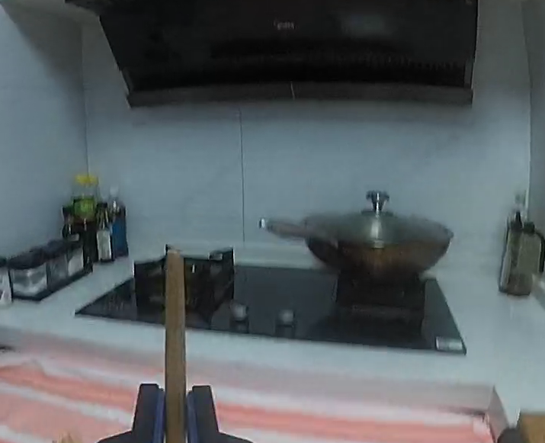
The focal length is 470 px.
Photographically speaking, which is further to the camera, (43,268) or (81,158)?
(81,158)

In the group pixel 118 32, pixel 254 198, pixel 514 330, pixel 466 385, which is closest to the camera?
pixel 466 385

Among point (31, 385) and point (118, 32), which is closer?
point (31, 385)

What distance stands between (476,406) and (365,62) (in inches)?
29.66

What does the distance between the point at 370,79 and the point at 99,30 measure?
2.598 ft

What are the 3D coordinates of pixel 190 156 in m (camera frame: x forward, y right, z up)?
(1.273, -0.223, 0.180)

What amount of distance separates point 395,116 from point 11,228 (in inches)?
38.87

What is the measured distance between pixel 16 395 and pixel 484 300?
97.0 cm

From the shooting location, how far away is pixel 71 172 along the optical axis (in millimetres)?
1230

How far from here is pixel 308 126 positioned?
1.201 metres

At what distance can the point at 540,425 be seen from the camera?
48.4 centimetres

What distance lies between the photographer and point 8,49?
0.949 metres

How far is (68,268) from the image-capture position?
1.074 metres

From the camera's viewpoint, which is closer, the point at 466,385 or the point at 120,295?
the point at 466,385

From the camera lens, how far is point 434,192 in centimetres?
116.8

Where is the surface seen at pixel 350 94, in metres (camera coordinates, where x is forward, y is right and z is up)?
(1.123, 0.200, 0.311)

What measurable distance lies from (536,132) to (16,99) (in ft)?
4.223

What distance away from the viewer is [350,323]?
2.802 ft

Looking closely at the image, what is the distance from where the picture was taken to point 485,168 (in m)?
1.127

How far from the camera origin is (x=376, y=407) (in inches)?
25.78

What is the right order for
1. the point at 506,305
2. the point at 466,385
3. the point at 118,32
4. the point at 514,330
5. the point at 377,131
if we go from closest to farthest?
the point at 466,385, the point at 514,330, the point at 506,305, the point at 118,32, the point at 377,131

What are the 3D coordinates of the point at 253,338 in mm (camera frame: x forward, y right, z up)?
(790, -30, -201)

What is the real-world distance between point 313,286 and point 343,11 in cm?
61.8
